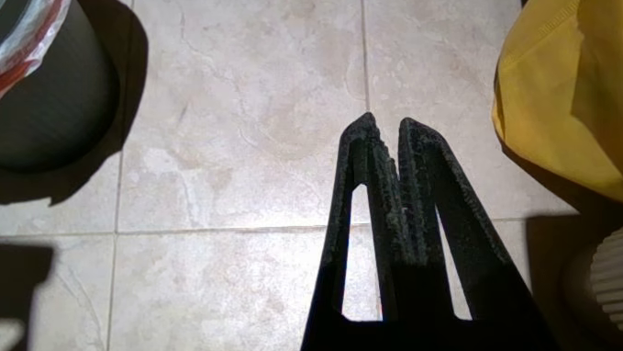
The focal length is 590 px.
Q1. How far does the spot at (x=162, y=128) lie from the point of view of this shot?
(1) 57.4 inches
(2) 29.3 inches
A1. 2

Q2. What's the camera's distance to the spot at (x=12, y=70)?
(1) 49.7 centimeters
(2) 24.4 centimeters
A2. 1

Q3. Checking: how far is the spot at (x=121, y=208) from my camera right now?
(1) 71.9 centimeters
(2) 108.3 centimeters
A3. 1

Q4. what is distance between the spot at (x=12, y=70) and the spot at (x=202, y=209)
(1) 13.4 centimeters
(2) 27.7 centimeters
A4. 2

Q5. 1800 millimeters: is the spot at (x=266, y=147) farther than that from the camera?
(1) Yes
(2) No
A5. 2

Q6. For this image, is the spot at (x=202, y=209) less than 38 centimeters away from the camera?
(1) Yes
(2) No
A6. 2

